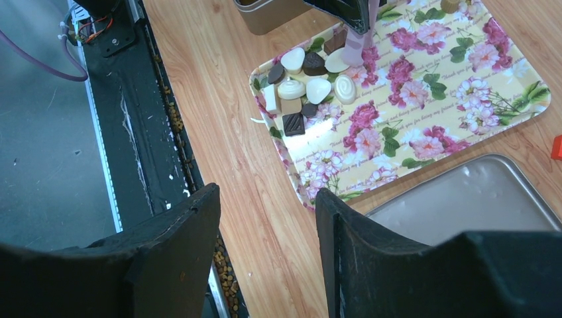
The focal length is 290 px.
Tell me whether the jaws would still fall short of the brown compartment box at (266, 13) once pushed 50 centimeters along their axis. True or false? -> false
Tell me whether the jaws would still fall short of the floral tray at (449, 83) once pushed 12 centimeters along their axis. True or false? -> true
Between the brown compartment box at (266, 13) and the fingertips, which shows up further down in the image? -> the fingertips
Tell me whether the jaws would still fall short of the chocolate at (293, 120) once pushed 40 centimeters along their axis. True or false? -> false
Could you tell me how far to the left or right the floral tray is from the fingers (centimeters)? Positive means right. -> 21.0
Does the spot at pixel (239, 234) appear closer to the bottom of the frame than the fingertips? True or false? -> true
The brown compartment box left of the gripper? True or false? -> true
